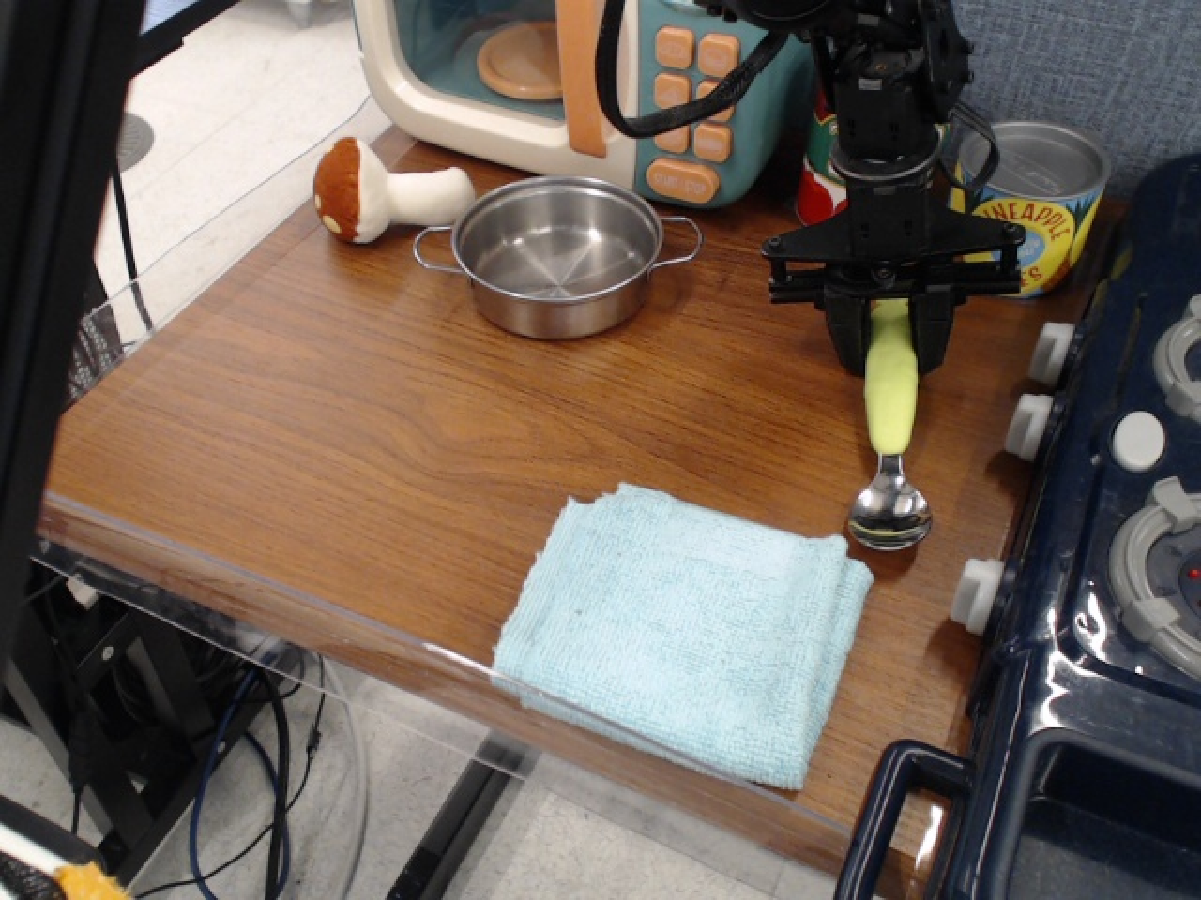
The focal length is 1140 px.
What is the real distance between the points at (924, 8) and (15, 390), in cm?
31.4
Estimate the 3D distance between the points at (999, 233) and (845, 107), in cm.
8.8
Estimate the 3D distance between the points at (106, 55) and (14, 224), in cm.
2.6
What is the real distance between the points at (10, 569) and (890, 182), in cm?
33.9
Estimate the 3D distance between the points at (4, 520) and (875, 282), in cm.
38.0
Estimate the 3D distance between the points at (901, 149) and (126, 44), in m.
0.320
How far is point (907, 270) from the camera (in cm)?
47.8
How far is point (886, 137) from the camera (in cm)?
41.7
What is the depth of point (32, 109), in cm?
14.7
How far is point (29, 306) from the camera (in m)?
0.158
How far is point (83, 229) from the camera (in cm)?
16.0
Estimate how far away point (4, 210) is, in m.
0.150
